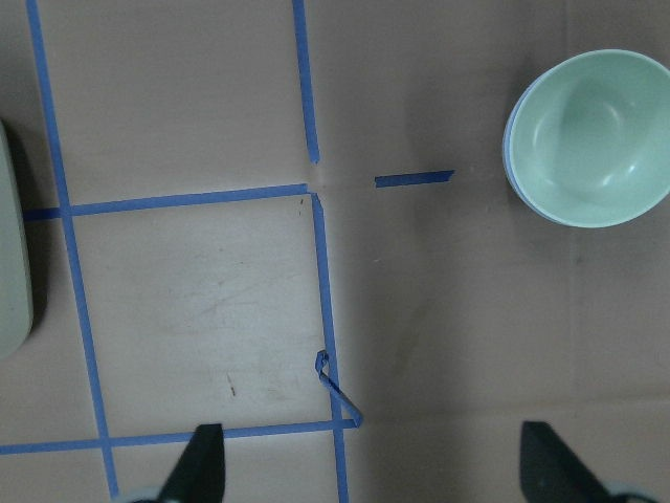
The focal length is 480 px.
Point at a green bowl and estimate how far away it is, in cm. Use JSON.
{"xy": [592, 136], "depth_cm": 43.3}
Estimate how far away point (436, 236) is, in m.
0.462
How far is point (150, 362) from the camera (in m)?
0.484
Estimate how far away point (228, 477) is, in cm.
50.3
